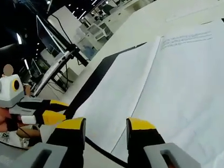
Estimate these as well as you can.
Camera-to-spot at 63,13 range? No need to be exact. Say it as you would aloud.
Three thousand eight hundred nineteen millimetres.
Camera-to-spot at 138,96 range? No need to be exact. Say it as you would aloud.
Two hundred millimetres.
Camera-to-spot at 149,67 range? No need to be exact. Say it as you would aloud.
Two hundred thirty-three millimetres.
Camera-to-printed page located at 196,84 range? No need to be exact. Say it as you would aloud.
One hundred twenty-seven millimetres.
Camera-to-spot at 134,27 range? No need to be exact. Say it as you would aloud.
Five hundred fifty-two millimetres.
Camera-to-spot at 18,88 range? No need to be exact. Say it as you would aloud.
Two hundred millimetres.
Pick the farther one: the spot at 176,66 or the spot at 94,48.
The spot at 94,48.
